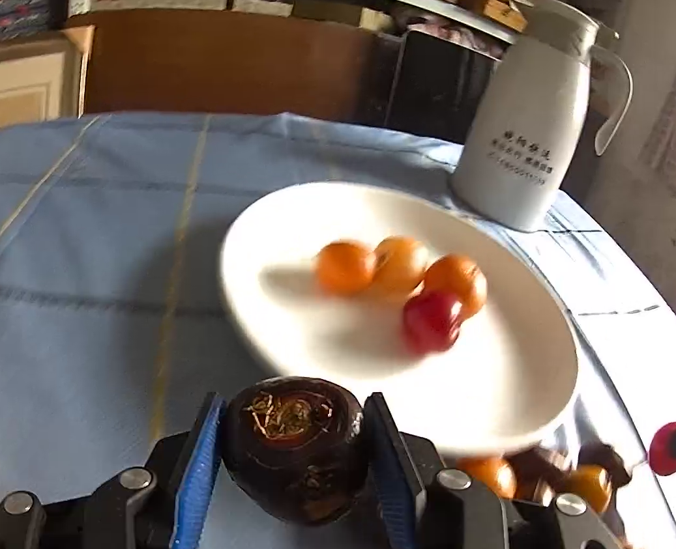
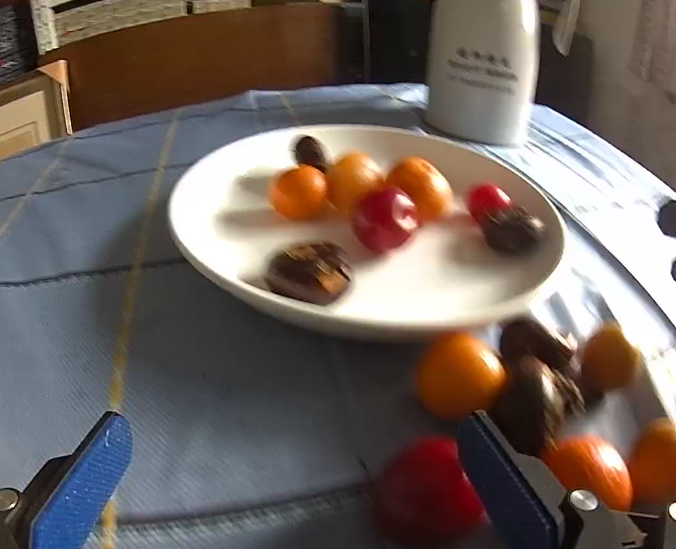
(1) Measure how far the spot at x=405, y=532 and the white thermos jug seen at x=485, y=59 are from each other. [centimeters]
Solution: 45.7cm
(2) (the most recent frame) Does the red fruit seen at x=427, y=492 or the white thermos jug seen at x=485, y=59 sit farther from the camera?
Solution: The white thermos jug
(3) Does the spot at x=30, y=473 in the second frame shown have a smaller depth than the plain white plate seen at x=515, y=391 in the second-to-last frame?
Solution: Yes
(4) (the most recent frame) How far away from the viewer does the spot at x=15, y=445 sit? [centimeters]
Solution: 13.0cm
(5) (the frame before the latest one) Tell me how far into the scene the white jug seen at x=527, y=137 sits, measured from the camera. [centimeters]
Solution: 41.3cm
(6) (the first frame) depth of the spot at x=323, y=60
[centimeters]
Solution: 104.6cm
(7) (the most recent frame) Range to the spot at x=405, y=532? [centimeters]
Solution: 11.0cm
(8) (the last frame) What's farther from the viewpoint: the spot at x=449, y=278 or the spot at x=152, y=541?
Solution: The spot at x=449, y=278
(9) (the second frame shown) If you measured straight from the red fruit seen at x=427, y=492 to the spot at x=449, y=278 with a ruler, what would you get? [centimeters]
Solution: 14.0cm
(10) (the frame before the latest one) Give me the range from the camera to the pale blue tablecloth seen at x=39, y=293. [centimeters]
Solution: 20.9cm
